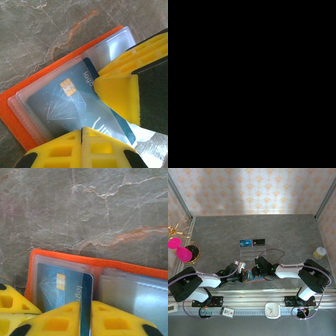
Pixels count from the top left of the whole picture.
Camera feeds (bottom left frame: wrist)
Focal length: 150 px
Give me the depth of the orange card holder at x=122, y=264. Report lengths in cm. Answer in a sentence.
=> In camera coordinates, the orange card holder at x=122, y=264 has a depth of 9.0 centimetres.
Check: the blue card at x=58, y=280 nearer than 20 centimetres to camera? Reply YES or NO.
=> YES
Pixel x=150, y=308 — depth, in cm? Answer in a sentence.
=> Relative to the camera, pixel x=150, y=308 sits at a depth of 7.5 centimetres.
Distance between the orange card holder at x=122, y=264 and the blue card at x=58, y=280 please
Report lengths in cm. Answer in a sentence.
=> The orange card holder at x=122, y=264 and the blue card at x=58, y=280 sit about 4.7 centimetres from each other.
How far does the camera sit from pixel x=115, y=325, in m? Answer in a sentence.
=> Along the camera's viewing axis, pixel x=115, y=325 is 0.072 metres out.
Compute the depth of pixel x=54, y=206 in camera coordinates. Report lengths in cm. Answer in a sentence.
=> Pixel x=54, y=206 lies at roughly 11.8 centimetres from the camera.
